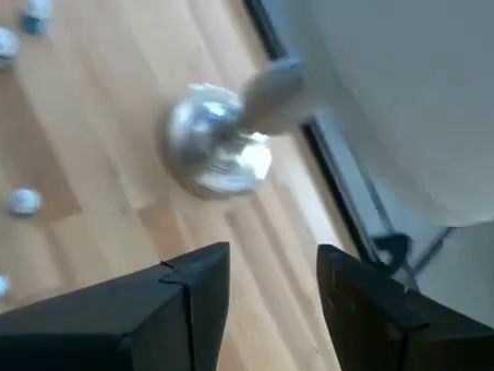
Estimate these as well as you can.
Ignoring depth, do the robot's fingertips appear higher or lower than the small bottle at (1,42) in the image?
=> lower
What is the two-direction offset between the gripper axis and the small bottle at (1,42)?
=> left: 8.3 inches, then up: 2.9 inches
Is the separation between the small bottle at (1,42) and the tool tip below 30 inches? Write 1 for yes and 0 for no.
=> 1
